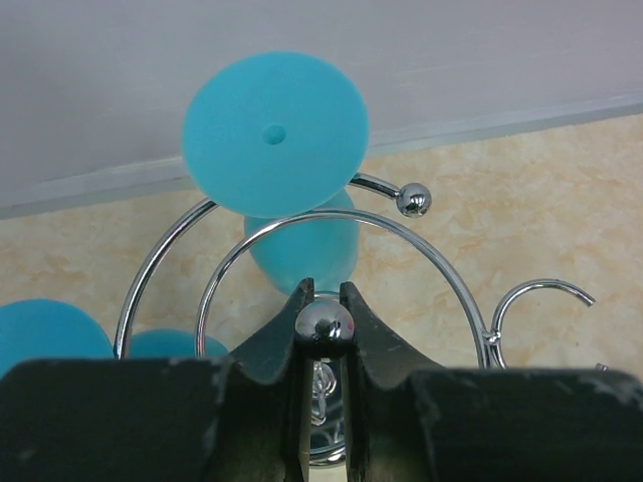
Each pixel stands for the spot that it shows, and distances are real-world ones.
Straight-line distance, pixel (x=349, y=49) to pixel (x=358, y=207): 15.8 centimeters.
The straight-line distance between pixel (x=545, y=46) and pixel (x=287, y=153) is 35.9 centimeters.
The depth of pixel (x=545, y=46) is 37.9 centimeters.
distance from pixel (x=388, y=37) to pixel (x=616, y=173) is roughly 31.8 centimeters
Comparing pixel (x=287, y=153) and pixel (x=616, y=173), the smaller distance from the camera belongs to pixel (x=287, y=153).
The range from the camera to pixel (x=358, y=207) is 42.9 centimeters.
